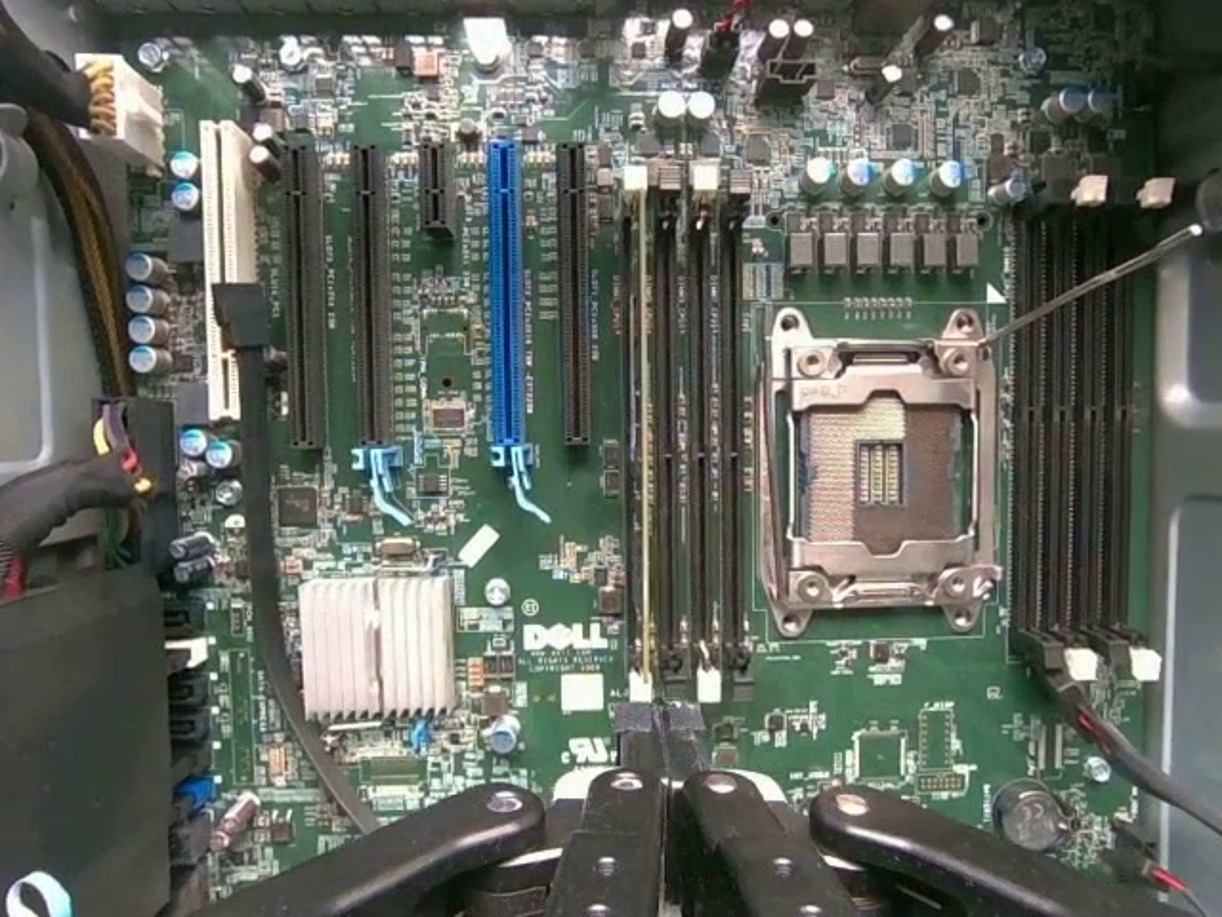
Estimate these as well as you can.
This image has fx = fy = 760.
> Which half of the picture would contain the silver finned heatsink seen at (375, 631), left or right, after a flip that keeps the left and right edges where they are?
Left
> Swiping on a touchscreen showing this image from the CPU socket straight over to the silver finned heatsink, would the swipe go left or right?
Left
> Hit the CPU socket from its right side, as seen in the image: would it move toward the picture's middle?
Yes
